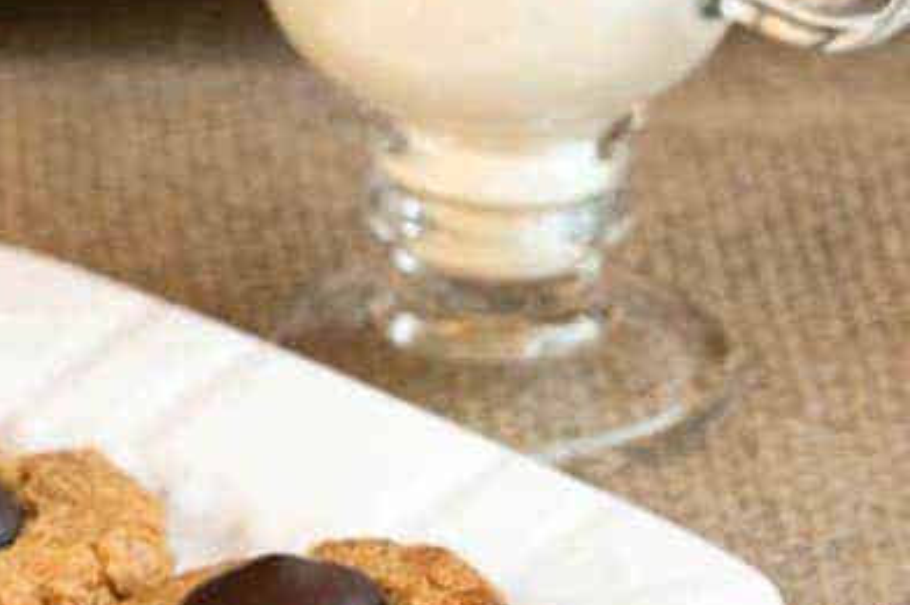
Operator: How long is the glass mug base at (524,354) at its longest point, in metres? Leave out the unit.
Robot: 0.06
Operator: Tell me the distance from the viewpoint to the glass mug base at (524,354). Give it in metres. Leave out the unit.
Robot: 0.75
